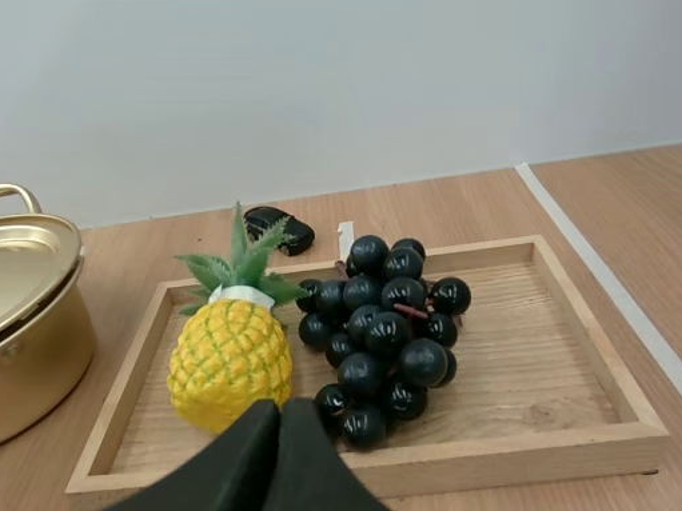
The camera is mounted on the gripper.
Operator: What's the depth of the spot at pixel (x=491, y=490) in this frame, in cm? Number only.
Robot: 22.1
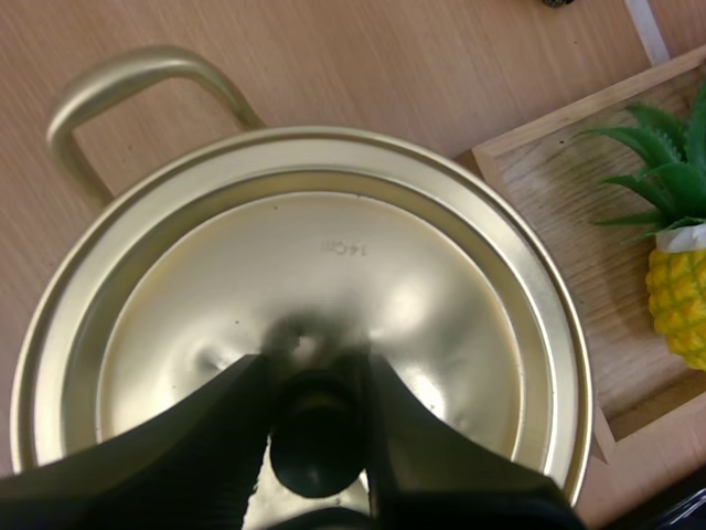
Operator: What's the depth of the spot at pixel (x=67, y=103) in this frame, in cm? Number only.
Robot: 10.2
